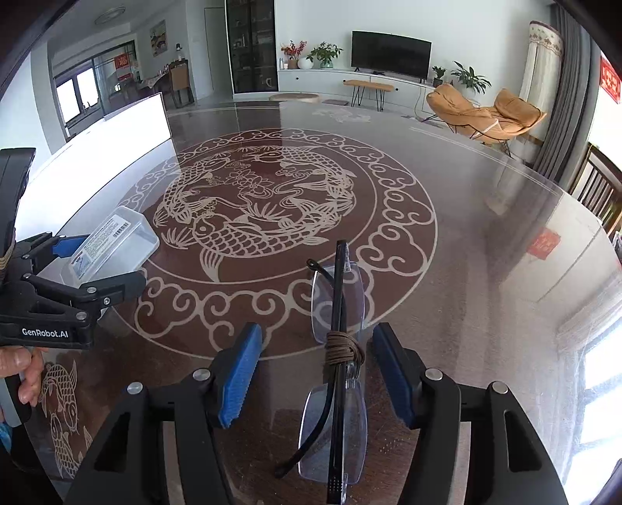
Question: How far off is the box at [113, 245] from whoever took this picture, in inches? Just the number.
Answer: 5.1

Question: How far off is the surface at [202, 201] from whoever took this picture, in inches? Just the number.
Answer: 8.3

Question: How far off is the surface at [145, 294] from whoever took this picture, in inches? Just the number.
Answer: 5.7

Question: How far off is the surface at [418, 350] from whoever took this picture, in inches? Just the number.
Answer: 4.7

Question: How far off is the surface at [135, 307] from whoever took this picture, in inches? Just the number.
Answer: 5.4

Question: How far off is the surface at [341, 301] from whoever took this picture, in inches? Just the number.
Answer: 5.1

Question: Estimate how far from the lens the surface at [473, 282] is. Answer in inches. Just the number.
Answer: 5.8

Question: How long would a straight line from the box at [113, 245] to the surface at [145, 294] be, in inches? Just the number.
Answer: 1.8

